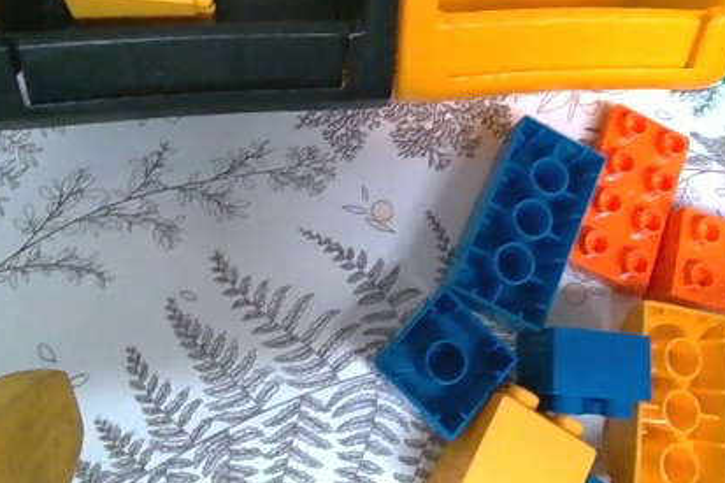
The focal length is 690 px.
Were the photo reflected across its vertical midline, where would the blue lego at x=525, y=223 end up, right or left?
Left

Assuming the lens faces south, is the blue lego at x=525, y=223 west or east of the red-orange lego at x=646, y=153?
East

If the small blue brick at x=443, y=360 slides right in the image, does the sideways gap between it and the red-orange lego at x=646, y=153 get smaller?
Yes

